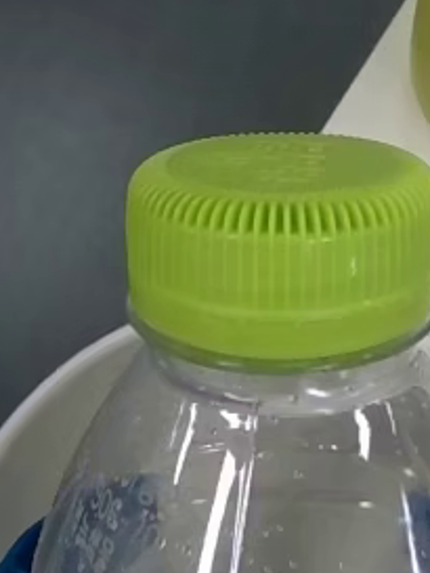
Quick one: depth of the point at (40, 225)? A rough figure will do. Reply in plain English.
Maybe 1.3 m.
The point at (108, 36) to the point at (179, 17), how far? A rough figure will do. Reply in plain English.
Looks like 0.1 m.
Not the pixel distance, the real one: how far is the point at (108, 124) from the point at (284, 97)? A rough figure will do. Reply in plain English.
Looks like 0.3 m.
